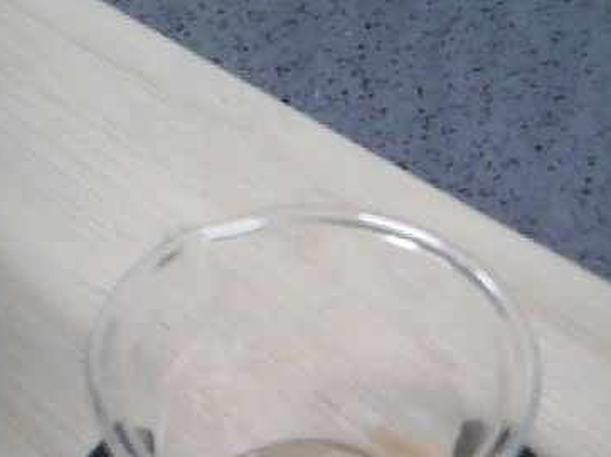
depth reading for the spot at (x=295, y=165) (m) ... 0.194
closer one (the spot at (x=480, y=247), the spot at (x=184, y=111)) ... spot at (x=480, y=247)
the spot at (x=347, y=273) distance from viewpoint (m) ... 0.172
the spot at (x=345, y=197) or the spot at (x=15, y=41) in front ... spot at (x=345, y=197)
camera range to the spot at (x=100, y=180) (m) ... 0.192
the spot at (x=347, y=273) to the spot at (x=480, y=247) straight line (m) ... 0.030
